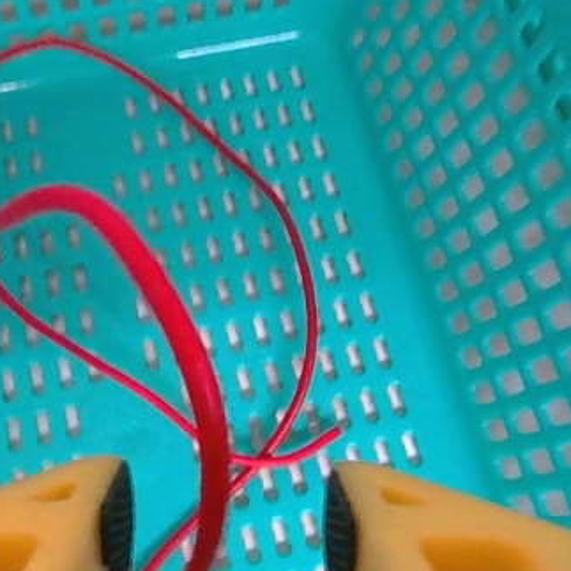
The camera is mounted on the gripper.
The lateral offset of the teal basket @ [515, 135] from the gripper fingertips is 71 mm right.
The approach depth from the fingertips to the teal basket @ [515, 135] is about 98 mm.
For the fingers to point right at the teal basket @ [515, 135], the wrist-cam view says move up.
